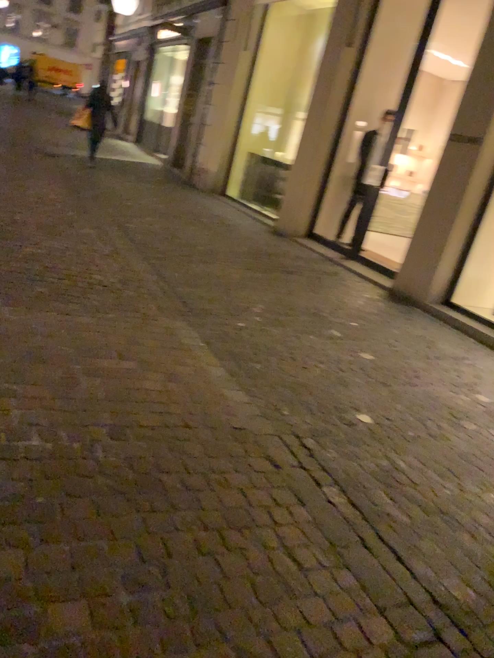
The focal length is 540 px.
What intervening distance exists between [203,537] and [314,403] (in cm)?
139

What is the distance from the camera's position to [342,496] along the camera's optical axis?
232 centimetres

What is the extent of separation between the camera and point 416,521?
7.48 ft

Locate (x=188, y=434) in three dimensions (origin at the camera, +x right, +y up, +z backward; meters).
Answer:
(-0.26, -0.50, -2.42)

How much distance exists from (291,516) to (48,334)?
1649mm

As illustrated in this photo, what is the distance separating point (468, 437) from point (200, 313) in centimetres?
198

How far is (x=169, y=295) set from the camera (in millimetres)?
4242

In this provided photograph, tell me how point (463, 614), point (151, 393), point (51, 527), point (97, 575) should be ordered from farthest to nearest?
point (151, 393) → point (463, 614) → point (51, 527) → point (97, 575)

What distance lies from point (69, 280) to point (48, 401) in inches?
67.9

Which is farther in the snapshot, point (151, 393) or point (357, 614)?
point (151, 393)

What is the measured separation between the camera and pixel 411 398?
3.49 metres

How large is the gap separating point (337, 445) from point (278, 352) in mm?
1070

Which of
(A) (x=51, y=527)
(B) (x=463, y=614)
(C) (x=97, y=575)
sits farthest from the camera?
(B) (x=463, y=614)

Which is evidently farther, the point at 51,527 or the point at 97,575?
the point at 51,527

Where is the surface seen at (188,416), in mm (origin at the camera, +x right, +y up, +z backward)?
(-275, -447, -2572)

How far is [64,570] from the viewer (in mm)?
1544

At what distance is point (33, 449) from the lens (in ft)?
6.59

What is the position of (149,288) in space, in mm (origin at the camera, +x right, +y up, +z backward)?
(-760, 266, -4273)

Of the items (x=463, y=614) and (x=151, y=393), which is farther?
(x=151, y=393)

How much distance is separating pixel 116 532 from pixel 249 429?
3.31 ft

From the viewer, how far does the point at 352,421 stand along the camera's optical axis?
300cm

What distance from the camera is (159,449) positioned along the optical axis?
2242mm

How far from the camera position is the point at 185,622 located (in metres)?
1.51
